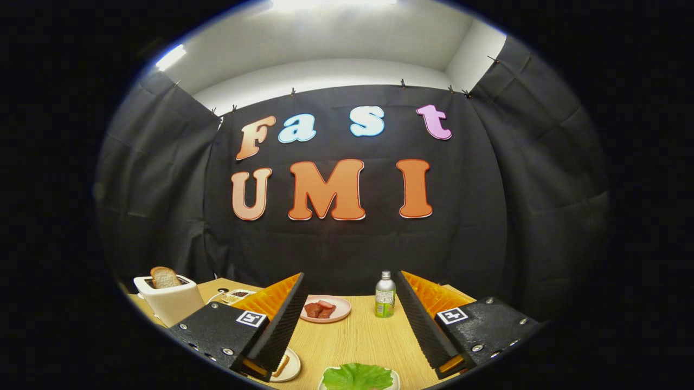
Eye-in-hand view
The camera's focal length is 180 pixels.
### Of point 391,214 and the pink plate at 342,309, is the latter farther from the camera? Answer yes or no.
No.

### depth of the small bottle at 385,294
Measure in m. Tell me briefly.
The camera sees the small bottle at 385,294 at a depth of 0.44 m.

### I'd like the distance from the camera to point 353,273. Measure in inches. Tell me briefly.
The distance between the lens and point 353,273 is 30 in.

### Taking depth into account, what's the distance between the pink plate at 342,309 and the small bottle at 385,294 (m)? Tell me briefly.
Going straight from the pink plate at 342,309 to the small bottle at 385,294 covers 0.19 m.

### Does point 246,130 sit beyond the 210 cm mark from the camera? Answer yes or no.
No.

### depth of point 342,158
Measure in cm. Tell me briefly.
The depth of point 342,158 is 87 cm.

